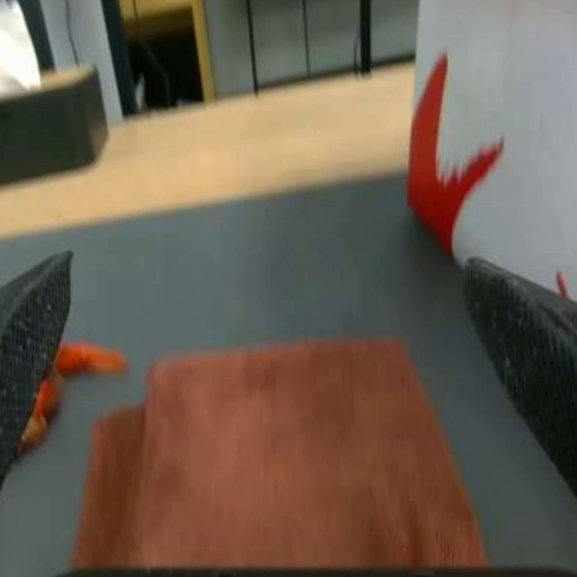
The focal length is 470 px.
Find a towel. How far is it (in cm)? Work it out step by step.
Location: (282, 459)
Opposite edges: (91, 455), (451, 452)
Size in pixels = √((451 - 91)² + (455 - 452)²) = 360 px
Real size ≈ 15.8 cm
Depth = focal length × real size / size in pixels = 470 × 15.8 / 360 = 20.6 cm
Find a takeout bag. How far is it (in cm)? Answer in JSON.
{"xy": [562, 92], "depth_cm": 16.8}
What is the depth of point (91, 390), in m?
0.271
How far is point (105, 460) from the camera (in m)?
0.218
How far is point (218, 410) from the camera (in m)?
0.221
